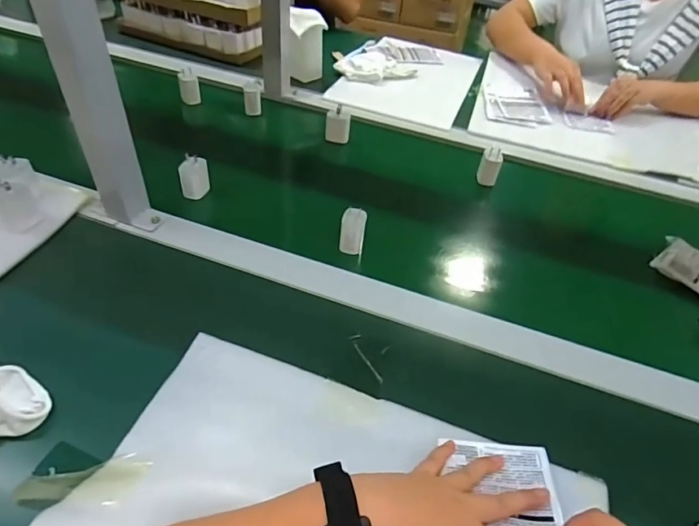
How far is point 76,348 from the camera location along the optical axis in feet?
1.757

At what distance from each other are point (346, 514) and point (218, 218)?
515 millimetres

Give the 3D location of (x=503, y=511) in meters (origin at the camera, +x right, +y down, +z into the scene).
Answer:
(0.122, 0.198, 0.362)

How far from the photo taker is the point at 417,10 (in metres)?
2.317

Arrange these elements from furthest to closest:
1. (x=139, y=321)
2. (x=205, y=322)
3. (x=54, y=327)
(x=205, y=322) → (x=139, y=321) → (x=54, y=327)

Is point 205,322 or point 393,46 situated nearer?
point 205,322

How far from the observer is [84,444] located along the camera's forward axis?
49.7 centimetres

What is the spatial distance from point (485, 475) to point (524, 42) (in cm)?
93.1

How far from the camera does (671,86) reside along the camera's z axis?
948 mm

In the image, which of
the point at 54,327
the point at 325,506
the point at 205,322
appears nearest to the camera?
the point at 325,506

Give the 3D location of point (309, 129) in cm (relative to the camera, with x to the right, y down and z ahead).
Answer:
(-8.8, -29.1, 99.1)

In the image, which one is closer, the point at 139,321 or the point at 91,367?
the point at 91,367

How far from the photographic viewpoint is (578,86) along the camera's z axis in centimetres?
92.2

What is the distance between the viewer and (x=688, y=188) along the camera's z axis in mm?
800

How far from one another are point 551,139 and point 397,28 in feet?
5.996

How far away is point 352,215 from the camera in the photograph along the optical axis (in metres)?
0.589

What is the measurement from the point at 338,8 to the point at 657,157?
823 mm

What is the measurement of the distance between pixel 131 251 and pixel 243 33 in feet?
1.968

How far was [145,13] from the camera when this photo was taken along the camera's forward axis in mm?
1034

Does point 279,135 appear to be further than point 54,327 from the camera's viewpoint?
Yes

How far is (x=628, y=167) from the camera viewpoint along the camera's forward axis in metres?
0.829

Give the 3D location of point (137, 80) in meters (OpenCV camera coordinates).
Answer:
(-0.454, -0.390, 0.975)

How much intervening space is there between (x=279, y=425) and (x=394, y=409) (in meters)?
0.110
